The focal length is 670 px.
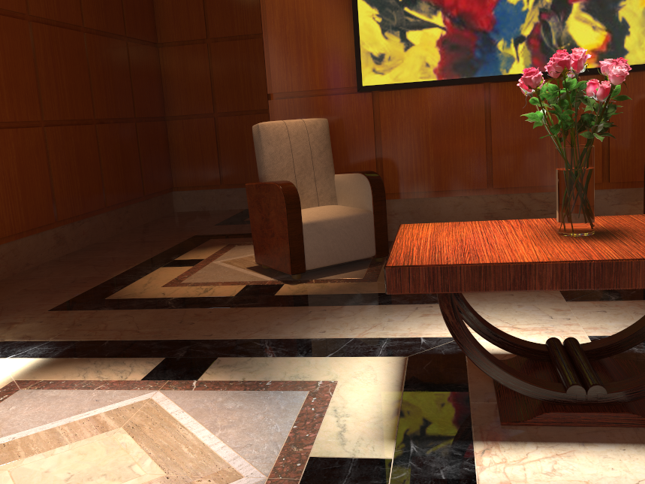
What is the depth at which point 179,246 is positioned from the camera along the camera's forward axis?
18.1ft

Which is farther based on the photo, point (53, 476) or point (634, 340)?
point (634, 340)

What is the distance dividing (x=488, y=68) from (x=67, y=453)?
3692 millimetres

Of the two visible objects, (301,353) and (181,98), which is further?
(181,98)

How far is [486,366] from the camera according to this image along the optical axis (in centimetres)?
208

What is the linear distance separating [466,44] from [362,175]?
1.24 m

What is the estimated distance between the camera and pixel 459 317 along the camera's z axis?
2.09 metres

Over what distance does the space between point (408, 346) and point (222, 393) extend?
2.67ft

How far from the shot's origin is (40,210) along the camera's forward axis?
5117 mm

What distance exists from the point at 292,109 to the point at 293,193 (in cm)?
123

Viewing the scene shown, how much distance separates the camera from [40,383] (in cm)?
269

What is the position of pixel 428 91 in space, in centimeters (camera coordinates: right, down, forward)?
(77, -109, 478)

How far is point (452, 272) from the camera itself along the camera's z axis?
6.22ft

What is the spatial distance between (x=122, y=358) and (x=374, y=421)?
1290 mm

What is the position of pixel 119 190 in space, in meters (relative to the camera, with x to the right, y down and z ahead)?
(-1.94, -0.49, 6.35)

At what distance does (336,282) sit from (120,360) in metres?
1.44

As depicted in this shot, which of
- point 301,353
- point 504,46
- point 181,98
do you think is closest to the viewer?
point 301,353

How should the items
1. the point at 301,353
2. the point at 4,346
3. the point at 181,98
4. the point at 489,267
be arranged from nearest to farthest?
the point at 489,267, the point at 301,353, the point at 4,346, the point at 181,98

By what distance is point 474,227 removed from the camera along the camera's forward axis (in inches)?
96.1

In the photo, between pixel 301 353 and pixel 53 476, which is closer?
pixel 53 476

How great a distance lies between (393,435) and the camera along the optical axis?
205cm

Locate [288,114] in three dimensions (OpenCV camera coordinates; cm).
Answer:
(-25, -96, 499)

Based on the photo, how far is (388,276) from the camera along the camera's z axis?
6.34ft
